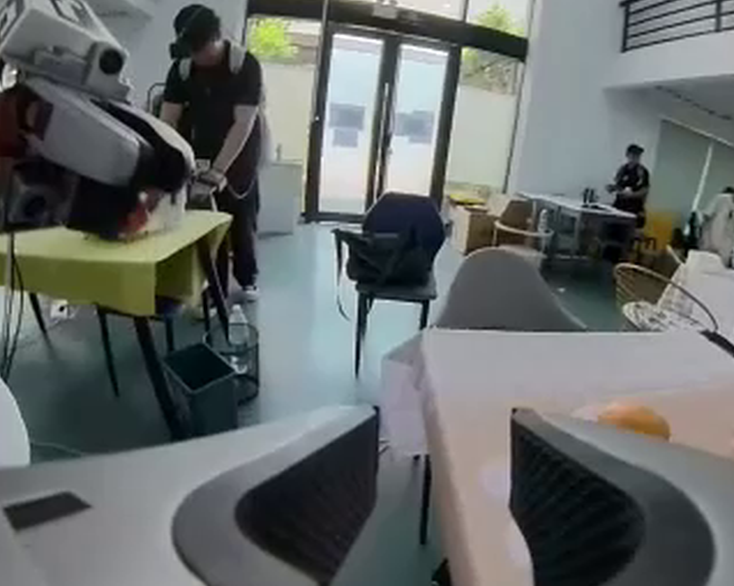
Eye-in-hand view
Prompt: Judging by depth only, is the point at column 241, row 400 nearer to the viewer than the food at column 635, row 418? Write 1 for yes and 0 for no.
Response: 0

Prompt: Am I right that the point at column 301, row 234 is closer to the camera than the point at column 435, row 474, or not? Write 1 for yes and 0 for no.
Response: 0

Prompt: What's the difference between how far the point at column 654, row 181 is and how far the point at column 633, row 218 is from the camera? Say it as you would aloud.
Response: Four feet.

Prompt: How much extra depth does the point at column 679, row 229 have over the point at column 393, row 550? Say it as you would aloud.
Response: Eleven feet.

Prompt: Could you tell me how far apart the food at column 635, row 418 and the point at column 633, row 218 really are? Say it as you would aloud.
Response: Twelve feet.

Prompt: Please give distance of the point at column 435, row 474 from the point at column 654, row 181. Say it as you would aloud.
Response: Twenty feet.

